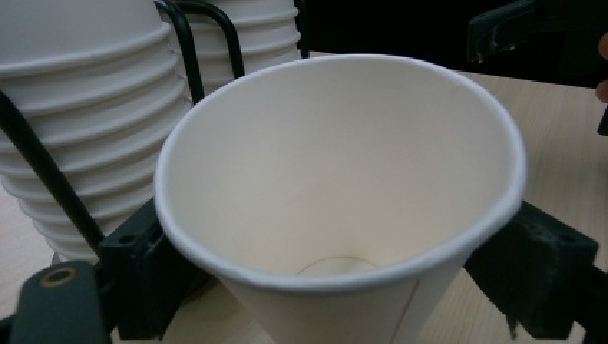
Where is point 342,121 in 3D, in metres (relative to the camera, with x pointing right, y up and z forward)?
(0.013, 0.017, 0.105)

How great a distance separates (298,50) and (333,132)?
0.405 feet

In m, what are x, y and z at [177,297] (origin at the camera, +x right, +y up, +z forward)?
(-0.031, -0.030, 0.075)

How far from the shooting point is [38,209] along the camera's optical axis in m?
0.13

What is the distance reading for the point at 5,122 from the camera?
9.5 centimetres

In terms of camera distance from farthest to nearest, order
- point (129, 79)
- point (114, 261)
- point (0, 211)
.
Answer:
point (0, 211), point (129, 79), point (114, 261)

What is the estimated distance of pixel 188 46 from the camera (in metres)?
0.14

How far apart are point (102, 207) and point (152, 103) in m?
0.05

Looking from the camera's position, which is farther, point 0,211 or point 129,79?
point 0,211

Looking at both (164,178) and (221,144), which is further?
(221,144)

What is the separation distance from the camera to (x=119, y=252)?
0.06 metres

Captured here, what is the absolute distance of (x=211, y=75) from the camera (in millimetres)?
177

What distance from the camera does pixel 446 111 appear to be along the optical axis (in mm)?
81

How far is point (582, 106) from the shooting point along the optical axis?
1.015 ft

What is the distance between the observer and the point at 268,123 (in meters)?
0.10

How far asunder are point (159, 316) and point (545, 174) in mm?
266

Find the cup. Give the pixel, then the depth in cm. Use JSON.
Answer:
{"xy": [337, 178], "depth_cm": 11.8}

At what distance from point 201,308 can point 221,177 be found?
10.1 centimetres
